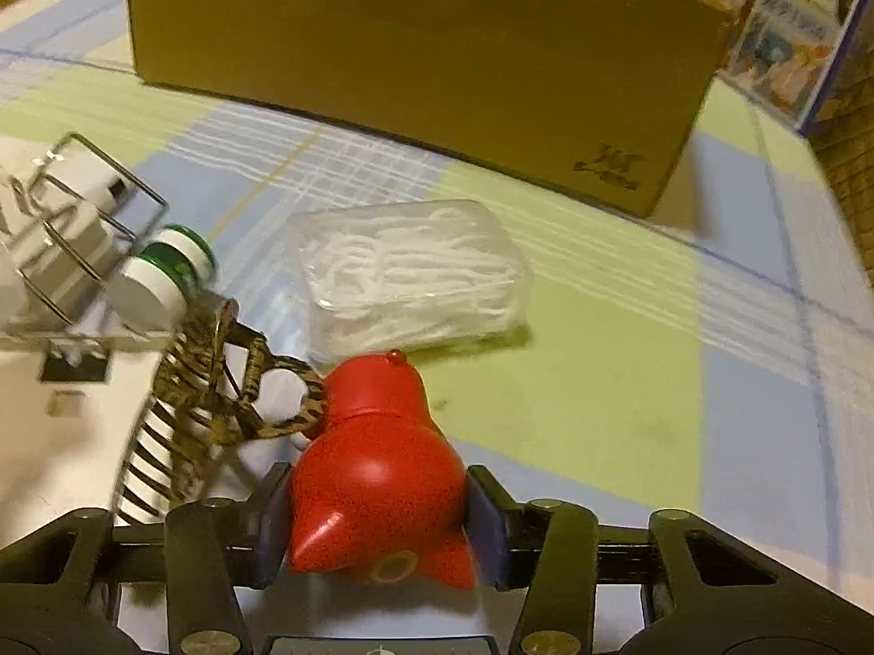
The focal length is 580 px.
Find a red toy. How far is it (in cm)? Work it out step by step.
Pixel: (379, 486)
Endpoints: (294, 468), (464, 470)
Apparent size = √((464 - 294)² + (470 - 468)²) = 170 px
True size ≈ 3.7 cm
Depth = focal length · true size / apparent size = 580 · 3.7 / 170 = 12.6 cm
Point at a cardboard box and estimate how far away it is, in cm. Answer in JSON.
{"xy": [521, 38], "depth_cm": 24.6}
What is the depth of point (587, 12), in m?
0.224
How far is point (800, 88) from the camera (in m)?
0.422
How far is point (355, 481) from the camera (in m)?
0.116
